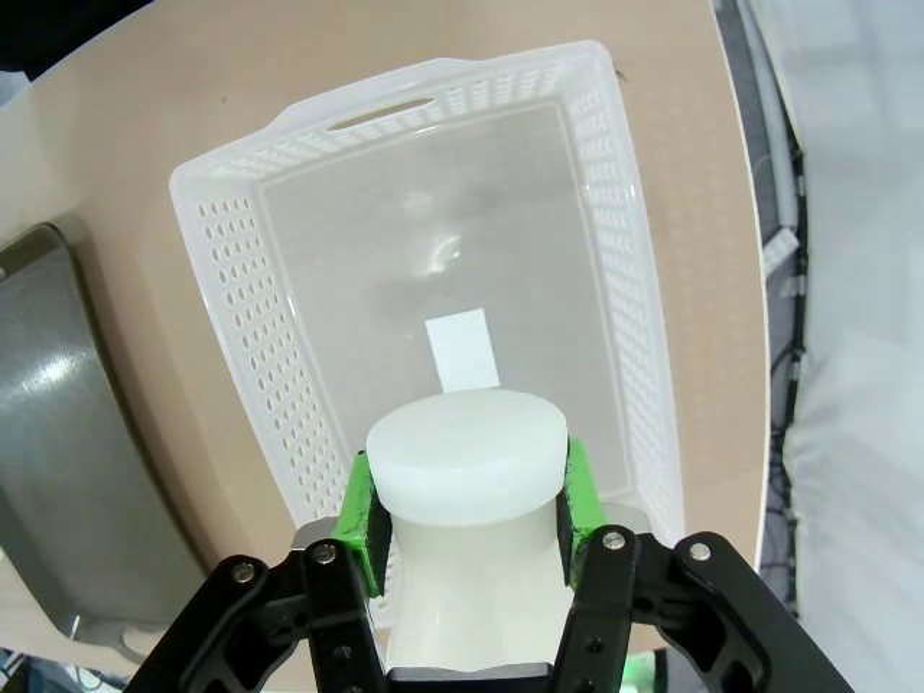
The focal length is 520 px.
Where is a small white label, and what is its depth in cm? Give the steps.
Pixel: (459, 340)
Edges: (435, 358), (490, 346)
Apparent size = √((490 - 435)² + (358 - 346)²) = 56 px
Actual size ≈ 3.5 cm
Depth = focal length · actual size / apparent size = 520 · 3.5 / 56 = 32.5 cm
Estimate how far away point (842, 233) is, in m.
0.920
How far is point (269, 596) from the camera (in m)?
0.097
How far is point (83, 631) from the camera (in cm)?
41.7
